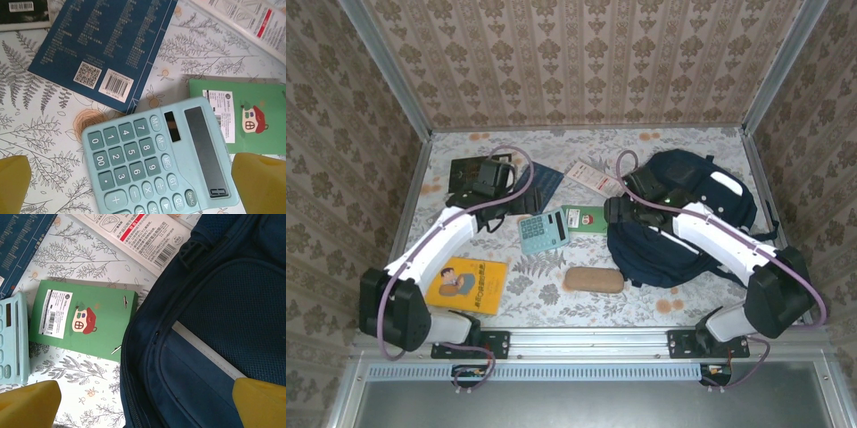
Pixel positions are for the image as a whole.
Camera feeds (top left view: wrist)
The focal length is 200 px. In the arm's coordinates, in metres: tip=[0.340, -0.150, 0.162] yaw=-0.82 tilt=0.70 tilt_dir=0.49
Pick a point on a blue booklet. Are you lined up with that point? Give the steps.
Blue booklet: at (105, 31)
Going straight down, the gripper lands at: (105, 146)
Error right in the picture ≈ -0.003 m
Error up in the picture ≈ 0.134 m
Picture right, in the arm's axes = (cos(yaw), sin(yaw)) = (cos(-0.82), sin(-0.82)) = (0.682, -0.731)
Picture up, in the arm's axes = (-sin(yaw), cos(yaw)) = (0.731, 0.682)
Move = error right × picture right + error up × picture up = -0.003 × (0.682, -0.731) + 0.134 × (0.731, 0.682) = (0.096, 0.094) m
Target = tip + move = (0.340, -0.150) + (0.096, 0.094) = (0.436, -0.056) m
Length of the move = √(0.096² + 0.094²) = 0.134 m
Lined up (within 0.02 m)? 0.134 ≥ 0.02, so no
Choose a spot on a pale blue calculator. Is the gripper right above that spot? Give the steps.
Pale blue calculator: at (160, 159)
Going straight down, the gripper lands at: (105, 146)
Error right in the picture ≈ 0.058 m
Error up in the picture ≈ -0.014 m
Picture right, in the arm's axes = (cos(yaw), sin(yaw)) = (cos(-0.82), sin(-0.82)) = (0.682, -0.731)
Picture up, in the arm's axes = (-sin(yaw), cos(yaw)) = (0.731, 0.682)
Move = error right × picture right + error up × picture up = 0.058 × (0.682, -0.731) + (-0.014) × (0.731, 0.682) = (0.029, -0.052) m
Target = tip + move = (0.340, -0.150) + (0.029, -0.052) = (0.369, -0.202) m
Length of the move = √(0.029² + (-0.052)²) = 0.060 m
Lined up (within 0.02 m)? 0.060 ≥ 0.02, so no
